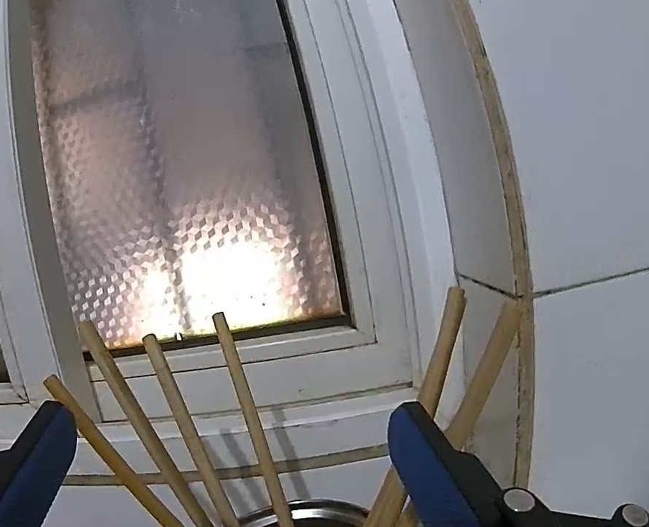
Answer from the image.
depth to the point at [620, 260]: 19.5 cm
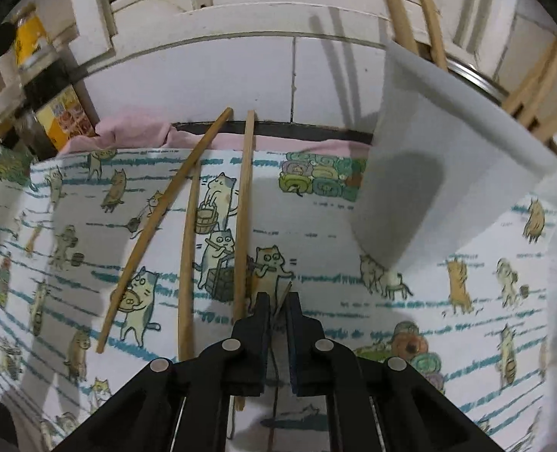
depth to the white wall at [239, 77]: 18.3 cm
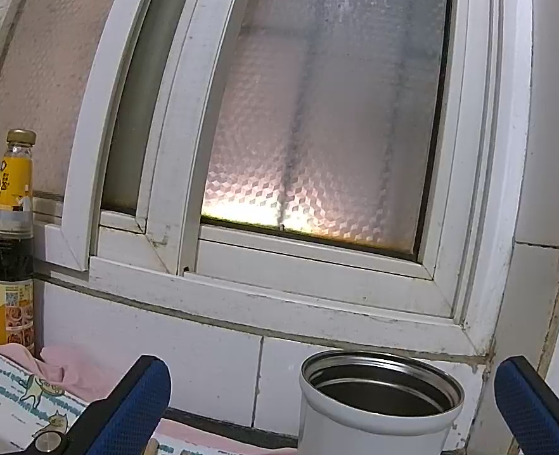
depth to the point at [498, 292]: 30.4 cm
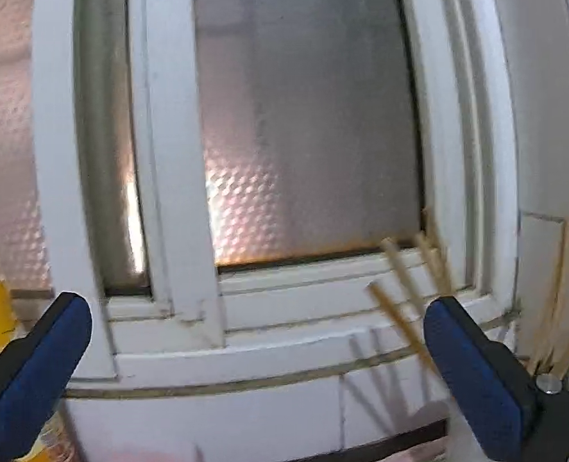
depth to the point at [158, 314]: 33.1 cm
